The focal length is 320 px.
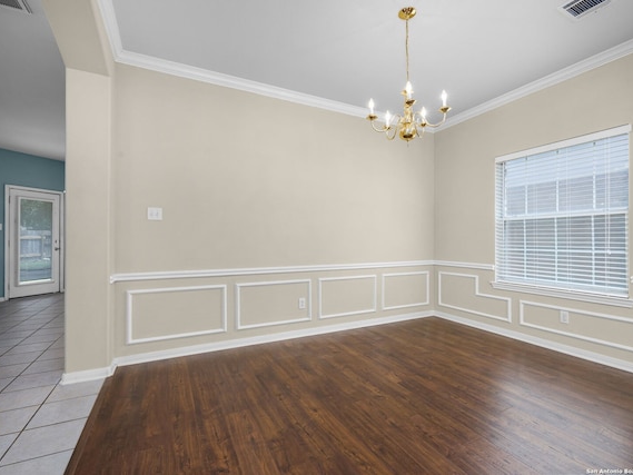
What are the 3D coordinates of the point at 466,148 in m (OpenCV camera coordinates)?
(2.01, -1.19, 4.24)

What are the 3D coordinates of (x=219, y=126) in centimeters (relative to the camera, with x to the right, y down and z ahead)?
(-100, -116, 338)

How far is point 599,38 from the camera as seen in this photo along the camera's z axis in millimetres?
2641

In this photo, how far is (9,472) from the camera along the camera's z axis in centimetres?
164

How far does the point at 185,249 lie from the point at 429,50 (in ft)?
9.68

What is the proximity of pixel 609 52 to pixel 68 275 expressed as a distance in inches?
196

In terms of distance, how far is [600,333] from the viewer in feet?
9.59

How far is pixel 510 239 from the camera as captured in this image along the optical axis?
3822mm

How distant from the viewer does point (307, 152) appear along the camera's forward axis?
384cm

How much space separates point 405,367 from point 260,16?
3133mm

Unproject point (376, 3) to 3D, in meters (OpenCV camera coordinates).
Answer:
(0.43, -1.67, 2.29)

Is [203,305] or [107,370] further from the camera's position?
[203,305]

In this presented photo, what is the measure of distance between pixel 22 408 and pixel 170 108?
265 centimetres

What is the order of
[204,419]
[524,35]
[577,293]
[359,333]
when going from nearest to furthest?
[204,419], [524,35], [577,293], [359,333]

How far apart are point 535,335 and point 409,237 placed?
6.14 ft

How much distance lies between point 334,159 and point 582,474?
344 cm

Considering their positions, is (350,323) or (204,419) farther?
(350,323)

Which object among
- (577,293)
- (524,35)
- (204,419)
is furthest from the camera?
(577,293)

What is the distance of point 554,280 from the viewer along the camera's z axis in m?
3.37

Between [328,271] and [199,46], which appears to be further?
[328,271]

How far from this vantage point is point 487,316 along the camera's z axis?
395cm

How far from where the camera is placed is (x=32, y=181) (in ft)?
21.4

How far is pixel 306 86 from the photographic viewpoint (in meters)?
3.55
